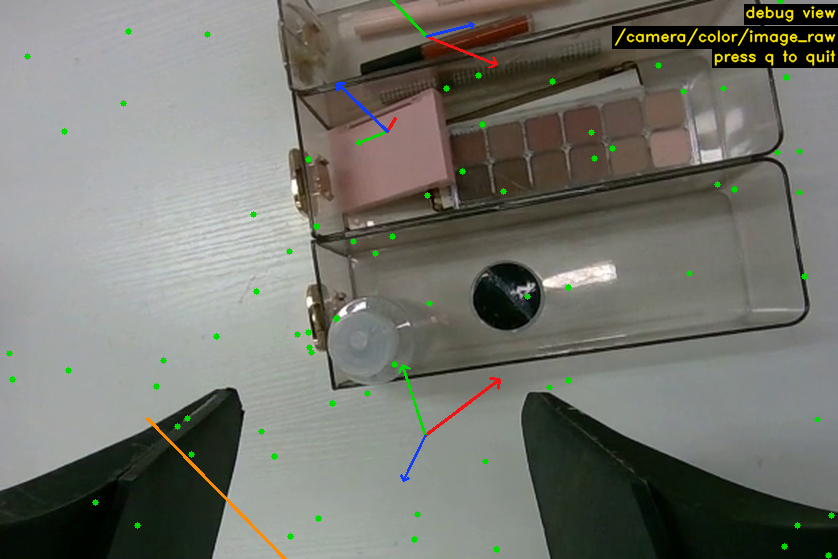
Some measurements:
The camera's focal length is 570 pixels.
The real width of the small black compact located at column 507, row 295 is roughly 1.2 inches.
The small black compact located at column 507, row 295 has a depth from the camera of 9.7 inches.
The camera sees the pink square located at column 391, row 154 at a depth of 12.7 inches.
